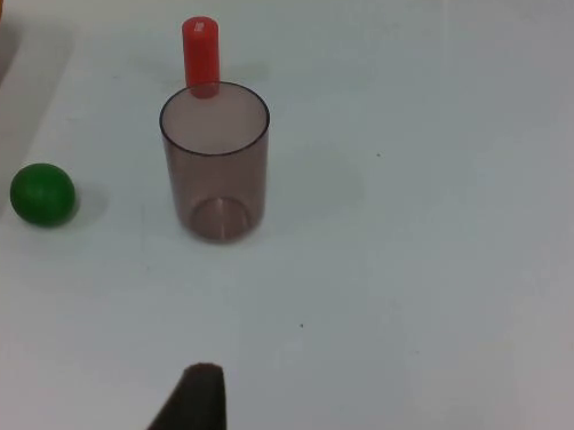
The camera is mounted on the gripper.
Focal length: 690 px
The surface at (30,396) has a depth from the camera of 16 in.
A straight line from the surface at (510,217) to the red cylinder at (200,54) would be 11 in long.
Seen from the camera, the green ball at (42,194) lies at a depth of 19 in.
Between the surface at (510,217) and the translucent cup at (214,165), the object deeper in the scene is the surface at (510,217).
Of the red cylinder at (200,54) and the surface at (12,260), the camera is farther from the red cylinder at (200,54).
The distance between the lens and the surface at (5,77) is 24 in.
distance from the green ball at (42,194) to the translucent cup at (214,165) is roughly 5 in
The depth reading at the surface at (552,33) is 27 in.
